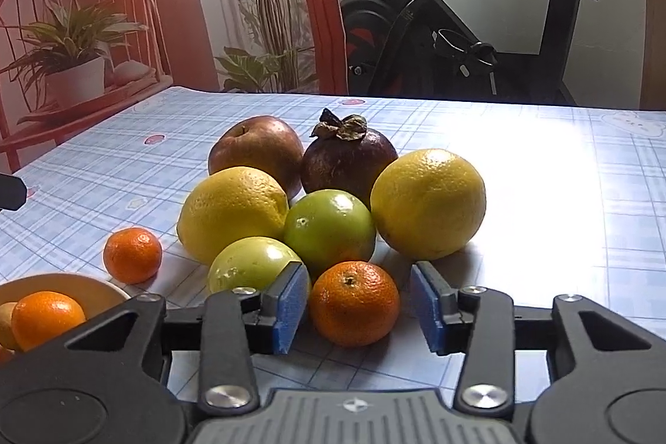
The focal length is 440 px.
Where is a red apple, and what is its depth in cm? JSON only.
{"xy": [256, 146], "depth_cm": 25.8}
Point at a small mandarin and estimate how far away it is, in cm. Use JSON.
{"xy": [354, 303], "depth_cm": 16.8}
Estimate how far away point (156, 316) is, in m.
0.08
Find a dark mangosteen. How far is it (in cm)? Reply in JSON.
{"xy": [348, 155], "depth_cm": 24.6}
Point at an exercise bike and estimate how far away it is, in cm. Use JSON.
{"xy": [453, 35], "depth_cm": 84.9}
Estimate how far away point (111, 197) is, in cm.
33.8
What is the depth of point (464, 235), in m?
0.20
